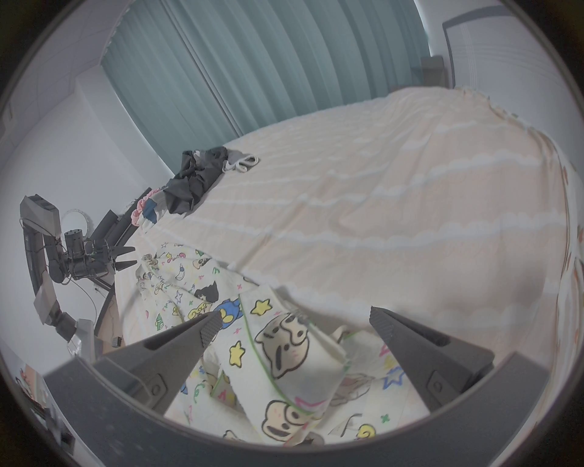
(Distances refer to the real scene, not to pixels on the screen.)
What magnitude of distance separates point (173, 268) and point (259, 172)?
1.176ft

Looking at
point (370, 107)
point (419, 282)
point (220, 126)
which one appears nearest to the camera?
point (419, 282)

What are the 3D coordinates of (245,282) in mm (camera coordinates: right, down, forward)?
(-64, 67, 206)

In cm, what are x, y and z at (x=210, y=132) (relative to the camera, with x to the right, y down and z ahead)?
(-90.5, -112.9, 144.5)

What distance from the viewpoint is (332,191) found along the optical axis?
25.8cm

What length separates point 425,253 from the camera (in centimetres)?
12.1

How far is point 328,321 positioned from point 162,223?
793mm

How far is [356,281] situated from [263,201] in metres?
0.258

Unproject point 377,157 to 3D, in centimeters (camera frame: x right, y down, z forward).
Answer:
(16.4, -14.5, 25.7)

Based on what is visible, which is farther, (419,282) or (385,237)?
(385,237)

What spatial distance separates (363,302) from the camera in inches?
5.24

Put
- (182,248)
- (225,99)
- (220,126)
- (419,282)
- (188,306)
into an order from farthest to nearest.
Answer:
(220,126), (225,99), (182,248), (188,306), (419,282)

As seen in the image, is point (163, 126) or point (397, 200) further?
point (163, 126)

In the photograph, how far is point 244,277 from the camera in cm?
21.5

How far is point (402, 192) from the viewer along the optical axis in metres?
0.168

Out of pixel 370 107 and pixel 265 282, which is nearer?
pixel 265 282

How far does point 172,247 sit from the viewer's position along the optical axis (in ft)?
1.199

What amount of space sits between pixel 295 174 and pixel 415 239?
0.293m

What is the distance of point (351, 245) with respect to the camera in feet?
0.582

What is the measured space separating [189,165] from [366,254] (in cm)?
74.7

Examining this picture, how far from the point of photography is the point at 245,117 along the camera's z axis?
49.86 inches

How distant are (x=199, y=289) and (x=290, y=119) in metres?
1.146

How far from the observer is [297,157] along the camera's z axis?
43.0 cm
